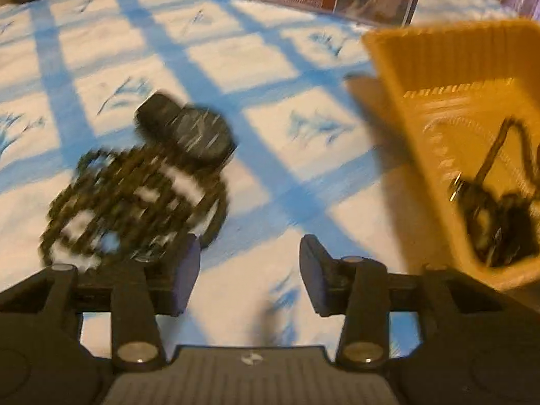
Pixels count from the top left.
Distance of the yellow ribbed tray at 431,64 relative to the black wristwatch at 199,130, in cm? 24.6
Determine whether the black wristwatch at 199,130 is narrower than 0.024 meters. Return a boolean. false
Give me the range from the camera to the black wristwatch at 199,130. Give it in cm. 26.5
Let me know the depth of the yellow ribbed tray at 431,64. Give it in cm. 35.2
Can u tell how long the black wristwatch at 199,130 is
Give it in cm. 7.5
